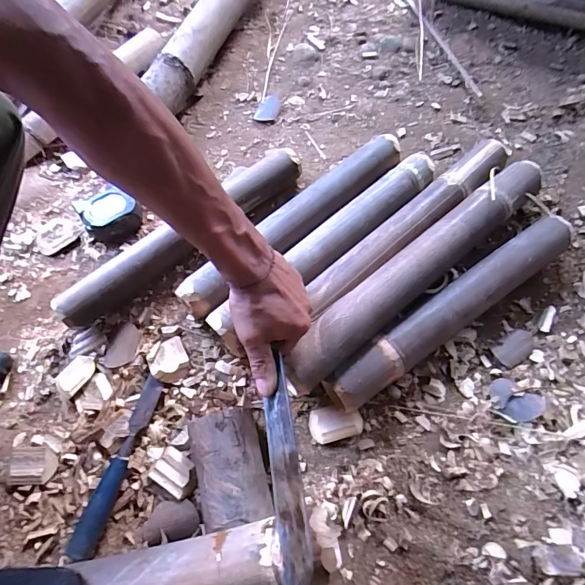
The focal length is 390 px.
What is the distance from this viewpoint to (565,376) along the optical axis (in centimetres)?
49.4

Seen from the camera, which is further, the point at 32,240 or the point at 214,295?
the point at 32,240

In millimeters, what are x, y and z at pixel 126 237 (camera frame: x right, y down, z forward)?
(-256, -84, 606)

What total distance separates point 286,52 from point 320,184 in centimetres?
36.9

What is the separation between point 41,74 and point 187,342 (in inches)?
13.87

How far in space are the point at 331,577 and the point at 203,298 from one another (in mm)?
320

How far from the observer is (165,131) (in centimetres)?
27.6

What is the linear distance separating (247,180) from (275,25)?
0.436m

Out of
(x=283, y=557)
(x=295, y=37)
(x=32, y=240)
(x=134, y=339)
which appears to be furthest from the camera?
(x=295, y=37)

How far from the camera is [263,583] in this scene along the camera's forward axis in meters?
0.330

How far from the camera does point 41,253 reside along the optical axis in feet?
1.959

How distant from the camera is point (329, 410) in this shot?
0.476 metres

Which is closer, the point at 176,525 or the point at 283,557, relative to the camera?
the point at 283,557

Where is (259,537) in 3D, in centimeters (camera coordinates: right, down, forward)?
(-2.9, 21.5, 34.6)

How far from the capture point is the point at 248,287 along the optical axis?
35.7 cm

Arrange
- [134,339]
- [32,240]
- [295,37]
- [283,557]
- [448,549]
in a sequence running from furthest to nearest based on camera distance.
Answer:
1. [295,37]
2. [32,240]
3. [134,339]
4. [448,549]
5. [283,557]

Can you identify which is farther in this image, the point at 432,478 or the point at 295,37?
the point at 295,37

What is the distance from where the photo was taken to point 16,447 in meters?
0.483

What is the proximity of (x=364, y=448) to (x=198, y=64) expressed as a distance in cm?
69.2

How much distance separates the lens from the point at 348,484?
1.440ft

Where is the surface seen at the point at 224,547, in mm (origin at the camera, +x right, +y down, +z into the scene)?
(-60, 225, 347)

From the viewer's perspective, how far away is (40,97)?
0.772 ft

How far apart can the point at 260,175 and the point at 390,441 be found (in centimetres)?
40.1
